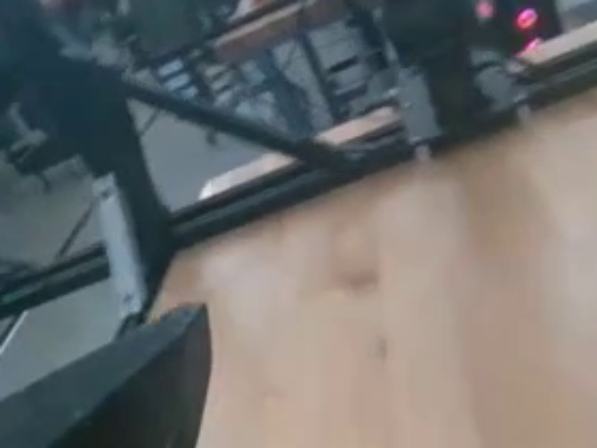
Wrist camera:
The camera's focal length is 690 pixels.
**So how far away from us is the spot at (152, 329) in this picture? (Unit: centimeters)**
Maybe 9.5 cm.

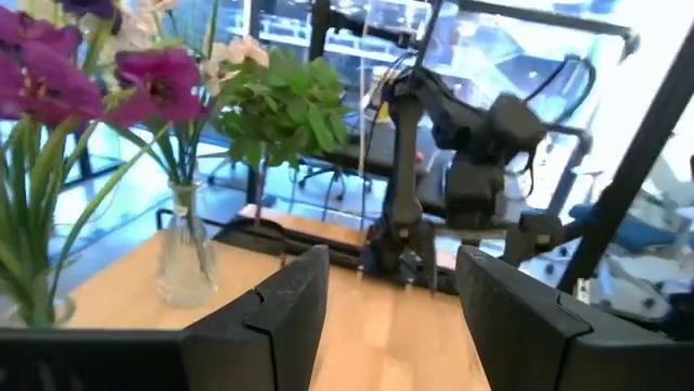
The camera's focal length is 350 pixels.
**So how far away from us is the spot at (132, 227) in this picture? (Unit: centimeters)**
Maybe 228.2 cm.

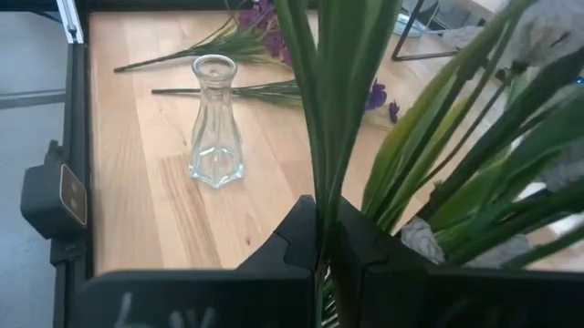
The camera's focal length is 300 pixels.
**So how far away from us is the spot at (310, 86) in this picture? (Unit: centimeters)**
Maybe 8.0 cm.

